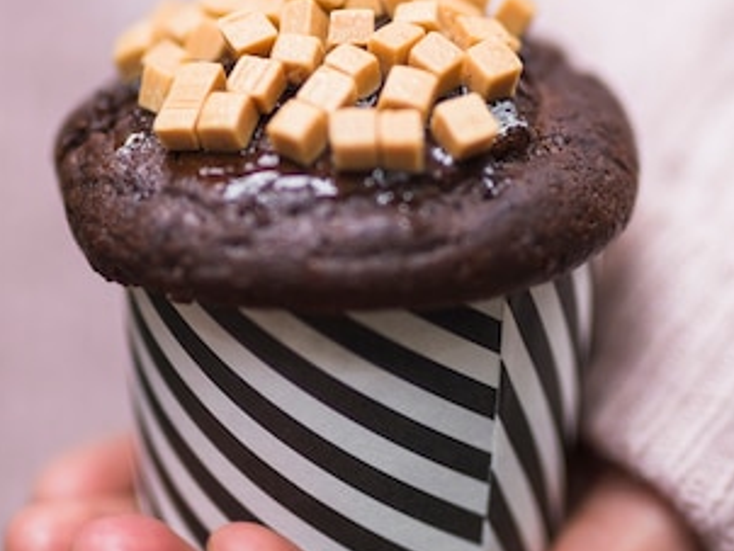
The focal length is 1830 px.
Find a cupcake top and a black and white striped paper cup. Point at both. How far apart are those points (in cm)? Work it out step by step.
Cupcake top: at (343, 141), depth ≈ 23.4 cm
Black and white striped paper cup: at (370, 435), depth ≈ 24.4 cm
Offset in the image plane ≈ 3.9 cm
Depth offset = 24.4 − 23.4 = 1.0 cm
Distance = √(offset in the image plane² + depth offset²) = √(3.9² + 1.0²) = 4.0 cm
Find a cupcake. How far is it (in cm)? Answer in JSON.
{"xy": [353, 260], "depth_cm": 23.2}
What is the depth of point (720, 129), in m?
0.288
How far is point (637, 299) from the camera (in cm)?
28.4
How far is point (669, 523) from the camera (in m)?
0.272
